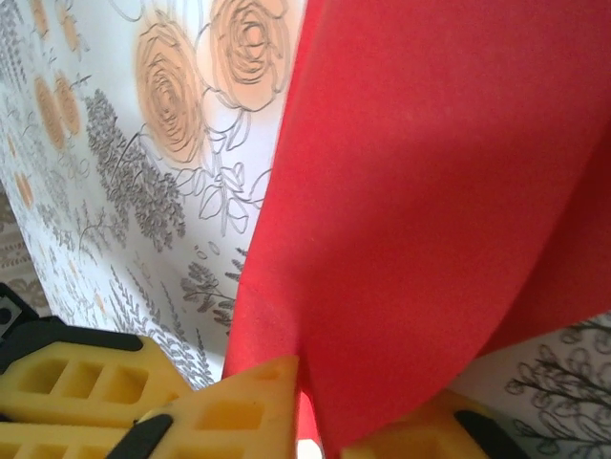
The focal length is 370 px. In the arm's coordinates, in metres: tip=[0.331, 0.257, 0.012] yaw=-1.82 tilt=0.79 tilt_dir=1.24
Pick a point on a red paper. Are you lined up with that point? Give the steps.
Red paper: pixel (444, 128)
Where the gripper would land, going straight down: (321, 365)
Offset right in the picture ~ 0.029 m
Offset up in the picture ~ 0.062 m
Picture right, in the arm's axes = (cos(yaw), sin(yaw)) = (cos(-1.82), sin(-1.82)) = (-0.247, -0.969)
Picture up, in the arm's axes = (-sin(yaw), cos(yaw)) = (0.969, -0.247)
Move = offset right * picture right + offset up * picture up = 0.029 * (-0.247, -0.969) + 0.062 * (0.969, -0.247) = (0.053, -0.043) m
Target = tip + move = (0.331, 0.257) + (0.053, -0.043) = (0.384, 0.214) m
Length of the move = sqrt(0.053**2 + (-0.043)**2) = 0.068 m
Lined up (within 0.02 m)? 0.068 >= 0.02, so no
